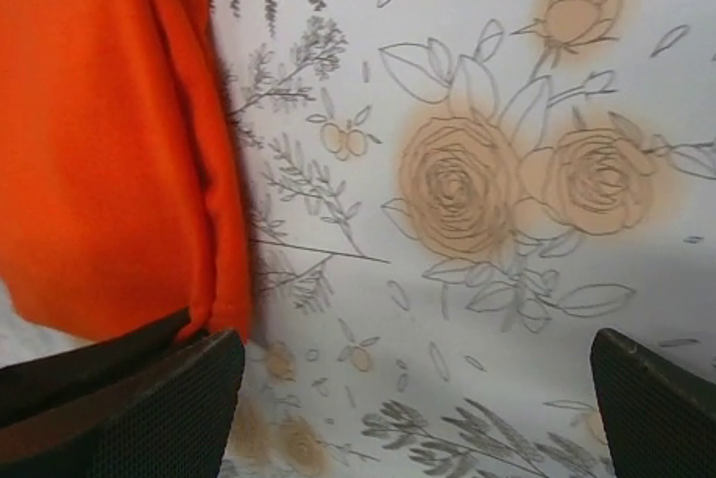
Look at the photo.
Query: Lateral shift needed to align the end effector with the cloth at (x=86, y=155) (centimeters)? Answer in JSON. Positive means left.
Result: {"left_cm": 12.7}
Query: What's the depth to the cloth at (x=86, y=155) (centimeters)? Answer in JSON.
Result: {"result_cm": 23.3}
